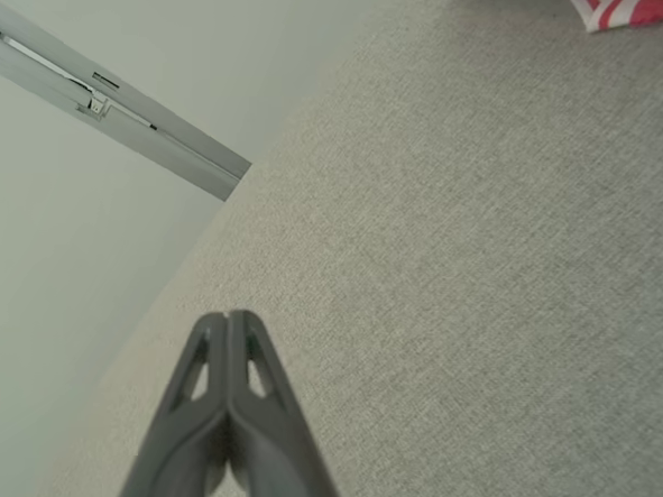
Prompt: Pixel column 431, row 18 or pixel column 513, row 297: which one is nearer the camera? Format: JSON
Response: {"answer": "pixel column 513, row 297"}

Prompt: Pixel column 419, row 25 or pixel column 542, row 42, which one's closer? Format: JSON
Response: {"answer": "pixel column 542, row 42"}

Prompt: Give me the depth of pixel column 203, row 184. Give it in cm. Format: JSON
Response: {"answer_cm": 81}

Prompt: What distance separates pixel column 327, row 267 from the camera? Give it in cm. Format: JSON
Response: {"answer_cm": 30}

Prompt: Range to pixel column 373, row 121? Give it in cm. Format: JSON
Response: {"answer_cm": 34}

